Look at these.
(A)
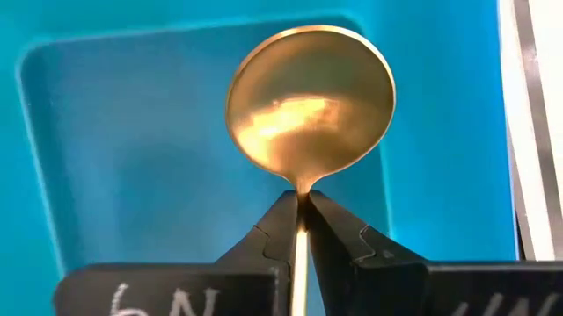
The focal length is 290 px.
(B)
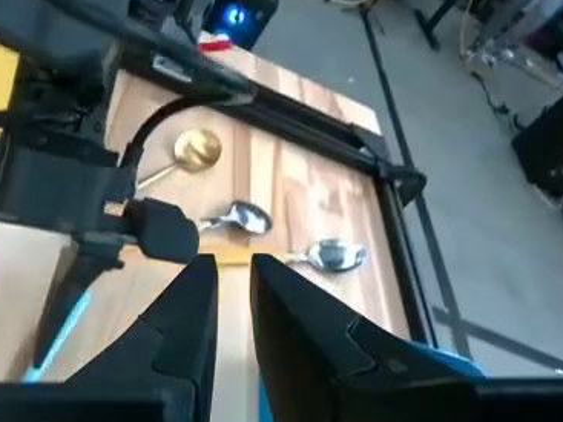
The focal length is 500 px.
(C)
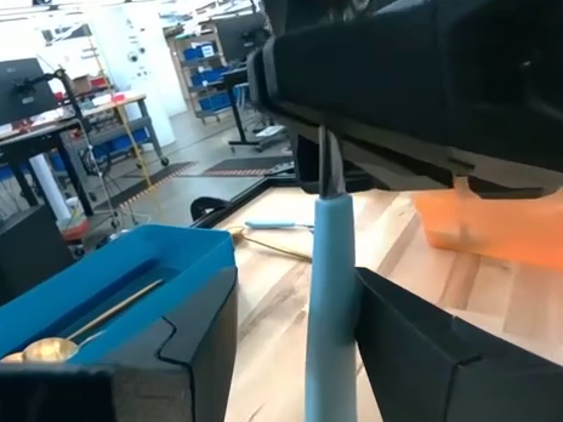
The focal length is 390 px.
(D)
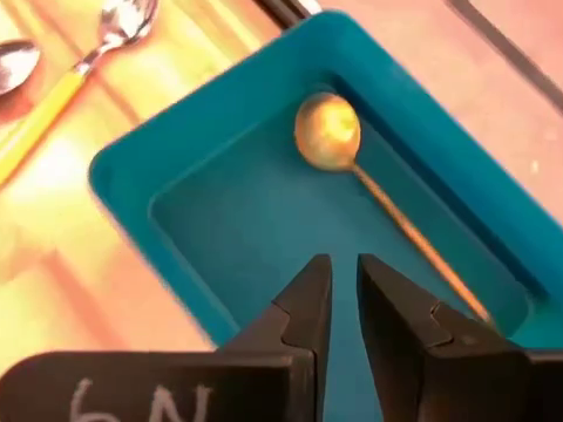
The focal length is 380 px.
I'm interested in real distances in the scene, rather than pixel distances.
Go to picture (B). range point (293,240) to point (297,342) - 45.6 centimeters
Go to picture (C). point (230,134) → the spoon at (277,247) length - 511.2 centimeters
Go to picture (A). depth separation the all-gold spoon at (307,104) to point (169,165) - 3.4 centimeters
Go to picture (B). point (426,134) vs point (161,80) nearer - point (161,80)
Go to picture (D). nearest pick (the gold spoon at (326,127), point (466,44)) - the gold spoon at (326,127)
